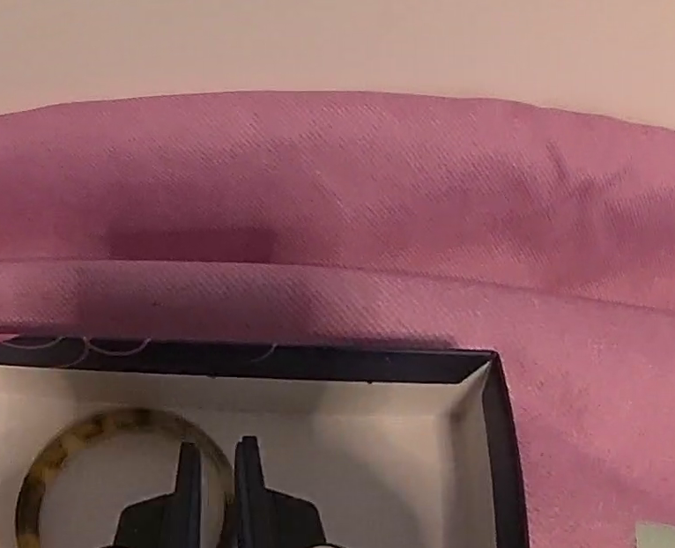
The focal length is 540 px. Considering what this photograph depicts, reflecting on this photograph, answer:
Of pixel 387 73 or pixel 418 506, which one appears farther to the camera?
pixel 387 73

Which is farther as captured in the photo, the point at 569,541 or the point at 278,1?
the point at 278,1

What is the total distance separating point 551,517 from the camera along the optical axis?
5.20 inches

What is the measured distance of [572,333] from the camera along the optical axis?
16.2cm

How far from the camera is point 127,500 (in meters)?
0.129

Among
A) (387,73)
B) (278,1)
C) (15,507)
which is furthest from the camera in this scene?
(387,73)

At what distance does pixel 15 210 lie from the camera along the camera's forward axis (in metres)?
0.201

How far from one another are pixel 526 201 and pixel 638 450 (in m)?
0.101

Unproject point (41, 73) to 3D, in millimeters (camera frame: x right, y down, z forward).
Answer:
(-116, -86, 187)

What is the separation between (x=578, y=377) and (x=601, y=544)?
5.1 cm

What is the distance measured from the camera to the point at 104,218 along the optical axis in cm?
20.5

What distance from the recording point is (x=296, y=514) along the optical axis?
8.7 centimetres

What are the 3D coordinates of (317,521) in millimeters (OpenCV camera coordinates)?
(-2, 42, 87)

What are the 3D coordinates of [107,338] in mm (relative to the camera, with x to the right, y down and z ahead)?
(-60, 17, 132)

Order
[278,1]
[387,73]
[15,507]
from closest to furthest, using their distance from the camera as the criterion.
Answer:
[15,507]
[278,1]
[387,73]

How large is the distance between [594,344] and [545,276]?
0.197ft

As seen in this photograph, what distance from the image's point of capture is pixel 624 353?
0.160 m

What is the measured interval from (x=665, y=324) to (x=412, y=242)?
0.104m

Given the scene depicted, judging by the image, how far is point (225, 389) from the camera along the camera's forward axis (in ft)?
0.466

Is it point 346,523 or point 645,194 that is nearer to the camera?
point 346,523

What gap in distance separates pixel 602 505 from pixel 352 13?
0.176 m

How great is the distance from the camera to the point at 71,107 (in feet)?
0.632

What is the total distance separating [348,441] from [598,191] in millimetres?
140
